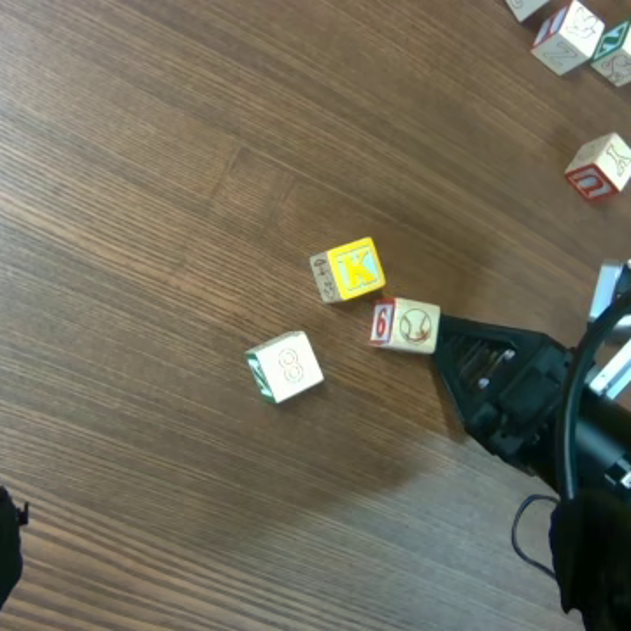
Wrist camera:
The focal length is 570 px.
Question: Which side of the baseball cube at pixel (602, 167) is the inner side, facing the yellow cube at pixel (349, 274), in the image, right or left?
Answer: left

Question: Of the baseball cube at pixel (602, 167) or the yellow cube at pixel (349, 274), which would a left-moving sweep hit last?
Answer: the yellow cube

